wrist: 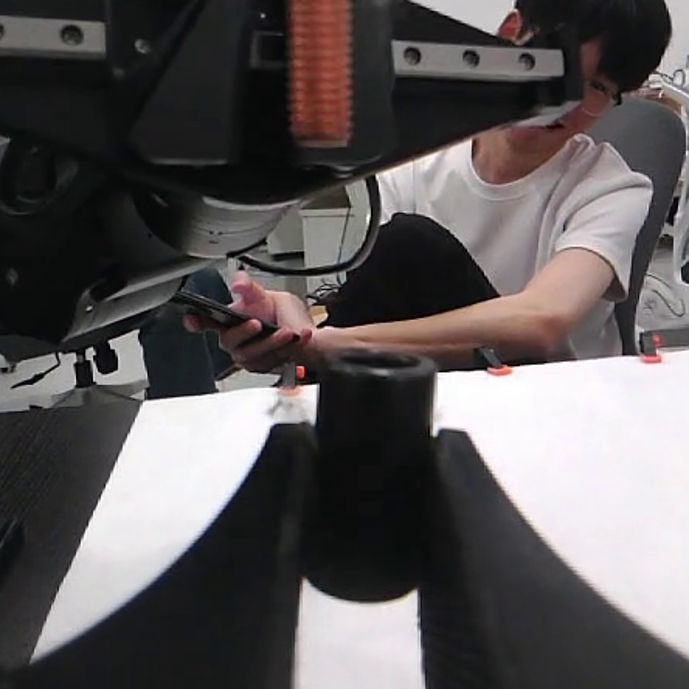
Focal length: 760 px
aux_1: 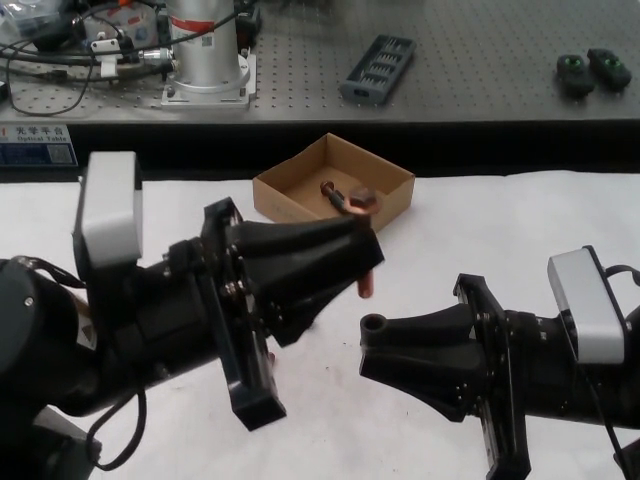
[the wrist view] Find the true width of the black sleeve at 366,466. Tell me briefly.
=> Looks like 15 millimeters.
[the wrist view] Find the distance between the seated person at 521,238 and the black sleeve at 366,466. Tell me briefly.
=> About 881 millimeters.
